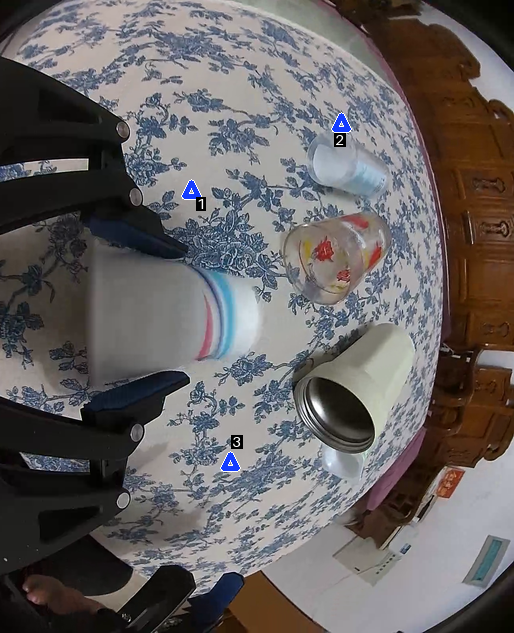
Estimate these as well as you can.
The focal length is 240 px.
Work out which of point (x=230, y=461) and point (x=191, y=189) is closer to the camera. Point (x=191, y=189).
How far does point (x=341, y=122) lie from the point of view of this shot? 227 millimeters.
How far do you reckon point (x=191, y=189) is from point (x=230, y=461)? 235 millimeters.
